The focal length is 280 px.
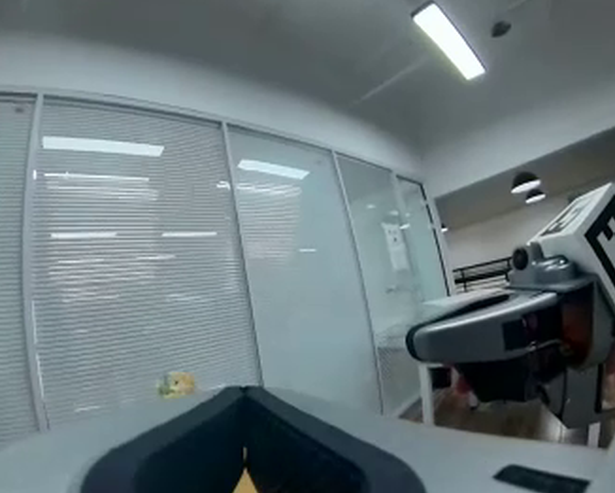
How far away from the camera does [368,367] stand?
6.759 ft

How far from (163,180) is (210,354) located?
0.906 meters

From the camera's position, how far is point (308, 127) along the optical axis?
222.5cm

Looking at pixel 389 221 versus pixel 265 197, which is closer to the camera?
pixel 265 197

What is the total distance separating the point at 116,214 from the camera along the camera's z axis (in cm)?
108.6

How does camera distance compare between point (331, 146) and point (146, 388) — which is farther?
point (331, 146)

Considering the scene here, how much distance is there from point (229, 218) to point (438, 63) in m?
3.000

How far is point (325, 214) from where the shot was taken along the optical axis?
209.0 centimetres

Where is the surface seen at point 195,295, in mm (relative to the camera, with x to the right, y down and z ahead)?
(-533, 240, 1281)

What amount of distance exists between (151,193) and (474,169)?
11.972 ft

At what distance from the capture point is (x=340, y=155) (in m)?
2.439

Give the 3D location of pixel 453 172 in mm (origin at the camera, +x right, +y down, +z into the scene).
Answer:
(1897, -927, 3566)

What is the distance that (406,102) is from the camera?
3468mm

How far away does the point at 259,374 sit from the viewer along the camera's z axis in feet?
4.695

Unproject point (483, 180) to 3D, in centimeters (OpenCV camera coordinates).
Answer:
(219.2, -79.5, 335.4)

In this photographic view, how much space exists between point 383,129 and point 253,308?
106.61 inches

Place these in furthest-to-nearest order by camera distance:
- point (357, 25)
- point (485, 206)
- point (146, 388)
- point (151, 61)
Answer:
point (485, 206) → point (357, 25) → point (151, 61) → point (146, 388)

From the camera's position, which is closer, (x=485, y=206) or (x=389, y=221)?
(x=389, y=221)

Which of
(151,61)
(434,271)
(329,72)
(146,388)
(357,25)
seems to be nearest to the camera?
(146,388)

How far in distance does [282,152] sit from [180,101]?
76.6 cm

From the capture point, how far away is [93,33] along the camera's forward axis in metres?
1.114

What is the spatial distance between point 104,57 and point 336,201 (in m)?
1.843

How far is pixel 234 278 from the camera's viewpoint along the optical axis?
1458mm
